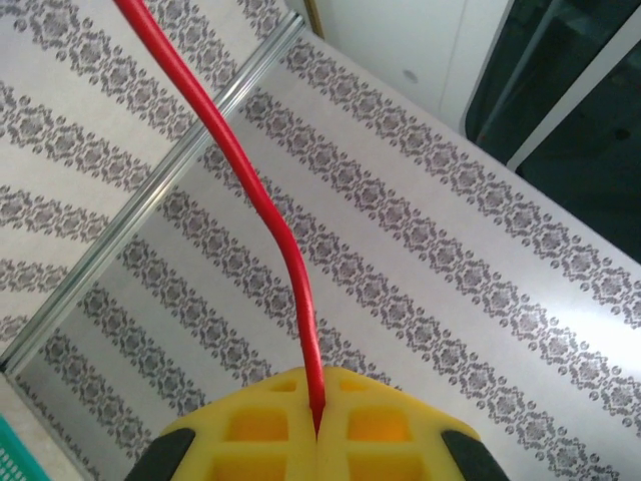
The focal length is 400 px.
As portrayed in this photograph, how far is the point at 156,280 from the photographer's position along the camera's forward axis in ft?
2.672

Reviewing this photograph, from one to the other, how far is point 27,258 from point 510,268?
86.4 cm

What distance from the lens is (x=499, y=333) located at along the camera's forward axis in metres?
0.682

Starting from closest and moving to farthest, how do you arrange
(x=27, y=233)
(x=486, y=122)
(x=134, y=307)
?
(x=27, y=233) < (x=134, y=307) < (x=486, y=122)

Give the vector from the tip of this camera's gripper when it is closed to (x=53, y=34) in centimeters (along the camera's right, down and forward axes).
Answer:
(-33.4, -30.2, 40.5)

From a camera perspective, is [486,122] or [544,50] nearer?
[544,50]

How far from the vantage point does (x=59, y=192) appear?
666 mm

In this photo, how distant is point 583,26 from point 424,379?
79.21 inches

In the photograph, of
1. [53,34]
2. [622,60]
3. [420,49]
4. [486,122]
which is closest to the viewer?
[53,34]

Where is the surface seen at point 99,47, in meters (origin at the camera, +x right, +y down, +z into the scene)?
(-0.305, -0.279, 0.555)

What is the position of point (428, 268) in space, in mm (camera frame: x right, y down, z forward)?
(208, 44, 716)

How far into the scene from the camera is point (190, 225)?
81.4 cm

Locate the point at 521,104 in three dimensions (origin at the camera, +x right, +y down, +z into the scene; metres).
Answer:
(1.274, -0.853, 2.397)

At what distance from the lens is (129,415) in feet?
2.591

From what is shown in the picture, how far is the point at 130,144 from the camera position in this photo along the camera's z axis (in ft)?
2.351

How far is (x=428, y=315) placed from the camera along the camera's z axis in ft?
2.321

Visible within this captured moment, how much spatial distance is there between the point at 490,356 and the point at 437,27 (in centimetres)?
83.8

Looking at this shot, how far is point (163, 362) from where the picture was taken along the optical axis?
79.1cm

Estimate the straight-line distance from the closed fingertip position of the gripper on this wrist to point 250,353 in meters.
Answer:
0.701

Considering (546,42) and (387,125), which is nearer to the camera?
(387,125)

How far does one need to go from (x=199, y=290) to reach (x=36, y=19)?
19.60 inches

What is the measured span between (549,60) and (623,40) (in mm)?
587

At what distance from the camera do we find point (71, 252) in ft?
2.563

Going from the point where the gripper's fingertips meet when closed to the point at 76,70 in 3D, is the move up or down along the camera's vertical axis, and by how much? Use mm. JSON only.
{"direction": "up", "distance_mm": 279}

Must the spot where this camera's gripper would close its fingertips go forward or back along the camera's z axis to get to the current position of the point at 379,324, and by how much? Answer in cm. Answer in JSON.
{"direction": "forward", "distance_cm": 62.8}

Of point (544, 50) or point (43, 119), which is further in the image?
point (544, 50)

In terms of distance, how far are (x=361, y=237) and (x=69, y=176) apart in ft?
1.704
